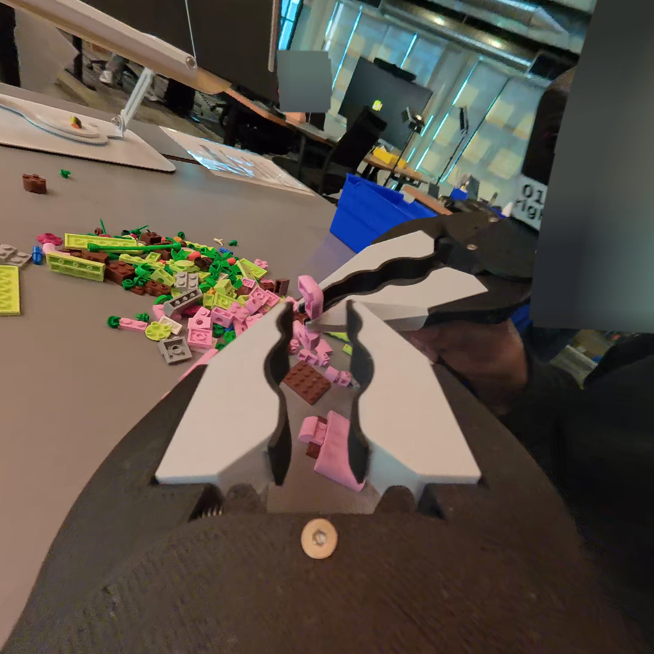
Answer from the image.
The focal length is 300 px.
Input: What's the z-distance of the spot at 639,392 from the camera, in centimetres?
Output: It's roughly 20.7 centimetres from the lens.
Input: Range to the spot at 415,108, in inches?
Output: Depth: 186.9 inches.
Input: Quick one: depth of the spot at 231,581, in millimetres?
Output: Roughly 44 millimetres.
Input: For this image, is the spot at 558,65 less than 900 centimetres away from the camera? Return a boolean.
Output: true
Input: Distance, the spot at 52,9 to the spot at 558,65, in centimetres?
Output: They're about 627.0 centimetres apart.
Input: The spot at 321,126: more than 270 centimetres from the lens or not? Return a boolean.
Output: true
